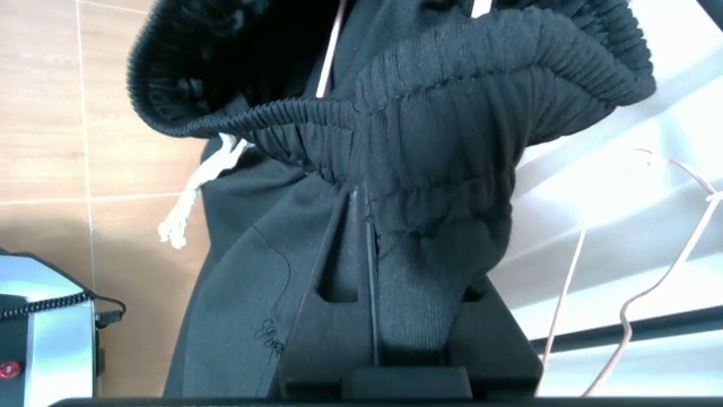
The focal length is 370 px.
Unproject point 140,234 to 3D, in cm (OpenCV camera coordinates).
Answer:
(-66.1, 9.0, 109.4)

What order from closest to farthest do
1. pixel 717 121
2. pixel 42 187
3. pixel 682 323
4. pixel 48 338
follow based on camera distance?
pixel 682 323
pixel 717 121
pixel 48 338
pixel 42 187

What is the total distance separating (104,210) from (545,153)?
1180mm

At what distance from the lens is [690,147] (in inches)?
20.44

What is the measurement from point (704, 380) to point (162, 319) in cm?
119.8

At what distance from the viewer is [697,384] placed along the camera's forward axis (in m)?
0.546

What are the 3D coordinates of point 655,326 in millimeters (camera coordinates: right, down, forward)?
(288, 118, 348)

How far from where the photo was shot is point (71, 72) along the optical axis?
1.161 meters

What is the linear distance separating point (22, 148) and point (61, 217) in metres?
0.231

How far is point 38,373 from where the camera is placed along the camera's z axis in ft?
2.233

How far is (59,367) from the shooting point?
27.35 inches

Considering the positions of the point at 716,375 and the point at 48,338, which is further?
the point at 48,338

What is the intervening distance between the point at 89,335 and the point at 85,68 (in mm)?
922

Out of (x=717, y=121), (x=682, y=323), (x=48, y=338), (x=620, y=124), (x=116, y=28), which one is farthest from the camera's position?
(x=116, y=28)

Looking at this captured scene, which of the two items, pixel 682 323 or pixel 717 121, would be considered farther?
pixel 717 121

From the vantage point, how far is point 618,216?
0.632 meters

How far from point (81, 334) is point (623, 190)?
1.057 metres

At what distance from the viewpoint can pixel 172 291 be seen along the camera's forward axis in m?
1.083

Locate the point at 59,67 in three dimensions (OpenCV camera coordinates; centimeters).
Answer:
(-95.9, -44.0, 114.7)

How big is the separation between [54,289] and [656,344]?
114.0cm

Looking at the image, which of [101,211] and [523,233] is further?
[101,211]

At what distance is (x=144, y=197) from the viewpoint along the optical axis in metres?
1.136

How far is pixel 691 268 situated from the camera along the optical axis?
526mm
